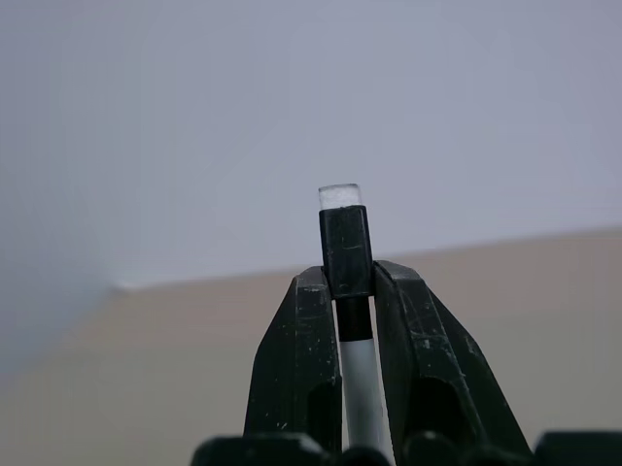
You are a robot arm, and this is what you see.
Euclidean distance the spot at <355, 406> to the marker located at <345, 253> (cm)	4
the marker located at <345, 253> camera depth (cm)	10
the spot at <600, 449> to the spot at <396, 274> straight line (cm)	5
